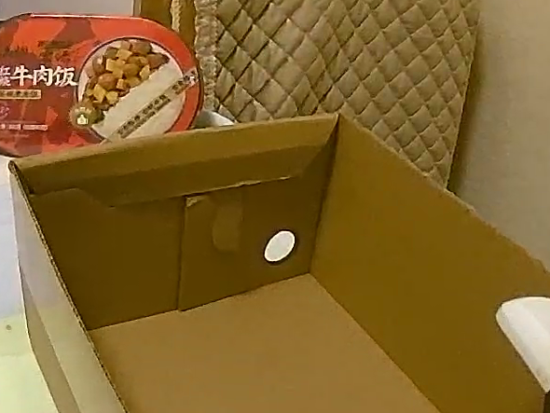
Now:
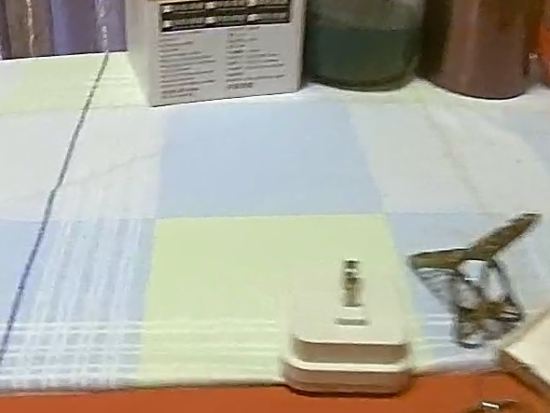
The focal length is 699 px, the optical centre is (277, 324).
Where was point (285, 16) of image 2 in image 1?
out of view
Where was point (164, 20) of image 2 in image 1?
out of view
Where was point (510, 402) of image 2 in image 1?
out of view
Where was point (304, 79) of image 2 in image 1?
out of view
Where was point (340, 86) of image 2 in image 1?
out of view
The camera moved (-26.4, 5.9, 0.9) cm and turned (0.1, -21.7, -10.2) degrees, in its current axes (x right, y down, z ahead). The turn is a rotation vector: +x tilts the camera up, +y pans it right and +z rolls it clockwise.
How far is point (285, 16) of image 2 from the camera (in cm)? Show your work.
In image 1: out of view, so can't triangulate
Depth ~ 53.9 cm
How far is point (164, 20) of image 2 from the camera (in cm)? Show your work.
In image 1: out of view, so can't triangulate
Depth ~ 51.0 cm
